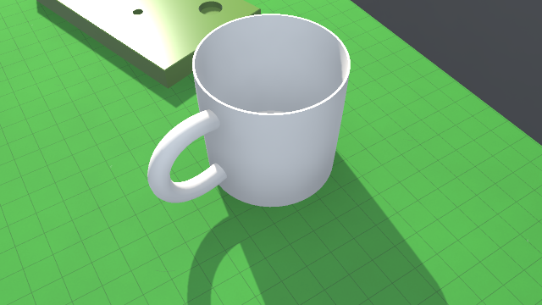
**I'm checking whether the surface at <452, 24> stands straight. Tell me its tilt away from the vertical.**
0°.

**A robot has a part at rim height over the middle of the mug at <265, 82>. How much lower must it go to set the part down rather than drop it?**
6.8 cm.

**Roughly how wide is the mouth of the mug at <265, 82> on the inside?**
7.2 cm.

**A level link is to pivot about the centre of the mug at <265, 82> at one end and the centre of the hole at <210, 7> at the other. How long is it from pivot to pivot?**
13.3 cm.

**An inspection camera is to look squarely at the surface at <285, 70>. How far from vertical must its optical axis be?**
89°.

